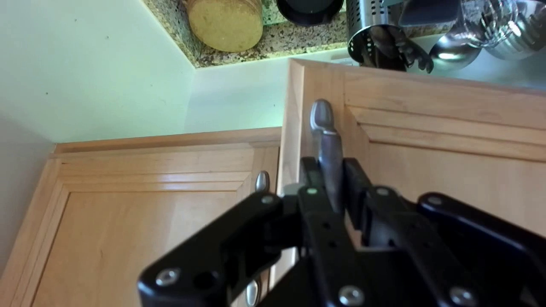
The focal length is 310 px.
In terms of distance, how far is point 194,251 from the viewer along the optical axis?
9.2 centimetres

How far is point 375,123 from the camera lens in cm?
20.9

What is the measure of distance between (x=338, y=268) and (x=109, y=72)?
24.93 inches

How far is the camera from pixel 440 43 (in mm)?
553

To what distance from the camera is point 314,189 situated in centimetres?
13.0

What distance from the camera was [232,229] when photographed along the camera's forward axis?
102 millimetres

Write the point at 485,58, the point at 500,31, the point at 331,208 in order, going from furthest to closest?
the point at 485,58, the point at 500,31, the point at 331,208

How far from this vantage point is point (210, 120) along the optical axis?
799 millimetres

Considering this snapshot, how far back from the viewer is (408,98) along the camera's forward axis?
0.213 m

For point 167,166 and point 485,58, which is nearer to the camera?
point 167,166

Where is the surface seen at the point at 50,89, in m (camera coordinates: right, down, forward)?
(-0.339, -0.098, 0.473)

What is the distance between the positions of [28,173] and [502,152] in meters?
0.544

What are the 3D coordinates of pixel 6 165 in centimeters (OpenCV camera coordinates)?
(-35.0, 1.4, 40.9)

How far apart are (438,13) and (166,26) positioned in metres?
0.585

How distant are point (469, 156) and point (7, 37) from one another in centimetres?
55.5

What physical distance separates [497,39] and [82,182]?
675 millimetres

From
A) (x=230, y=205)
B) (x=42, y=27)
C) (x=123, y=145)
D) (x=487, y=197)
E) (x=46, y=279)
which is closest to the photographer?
(x=487, y=197)

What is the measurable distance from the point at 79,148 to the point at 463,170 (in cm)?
46.5

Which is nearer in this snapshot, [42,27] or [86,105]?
[42,27]

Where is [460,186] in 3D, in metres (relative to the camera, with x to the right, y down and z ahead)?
(0.122, 0.021, 0.206)

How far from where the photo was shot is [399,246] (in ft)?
0.312

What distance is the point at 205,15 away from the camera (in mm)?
726

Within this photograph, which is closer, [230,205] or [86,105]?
[230,205]
